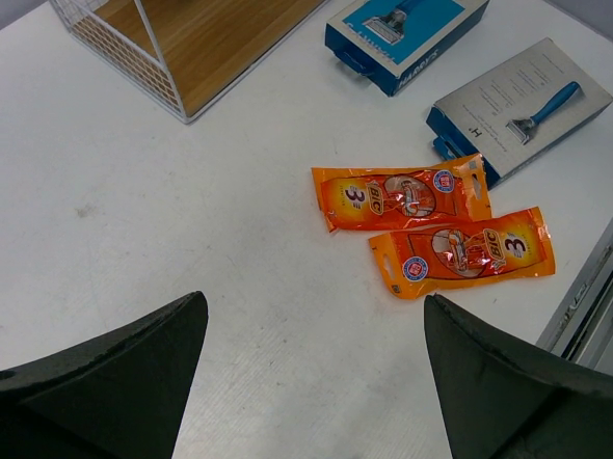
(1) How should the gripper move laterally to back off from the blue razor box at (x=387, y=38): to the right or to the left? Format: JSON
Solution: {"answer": "left"}
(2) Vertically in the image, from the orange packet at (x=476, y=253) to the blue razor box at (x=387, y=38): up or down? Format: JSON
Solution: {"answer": "up"}
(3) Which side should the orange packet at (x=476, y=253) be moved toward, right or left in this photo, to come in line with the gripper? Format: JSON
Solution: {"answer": "left"}
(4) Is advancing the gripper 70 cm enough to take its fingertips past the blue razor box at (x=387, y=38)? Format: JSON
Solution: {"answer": true}
